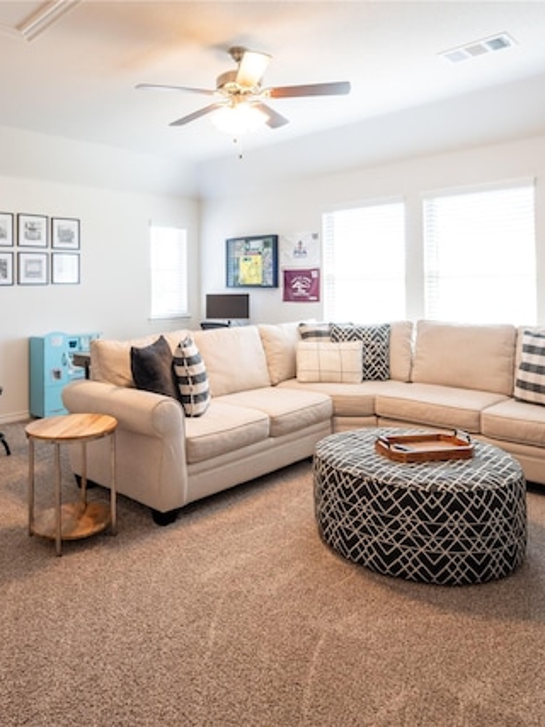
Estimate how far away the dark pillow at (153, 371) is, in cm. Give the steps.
Edges: (162, 335), (162, 395)
Actual size ≈ 35.7 cm
Size in pixels = 395 − 335 = 60 px
Focal length ≈ 550 px
Distance = focal length × actual size ÷ size in pixels = 550 × 35.7 ÷ 60 = 327.2 cm
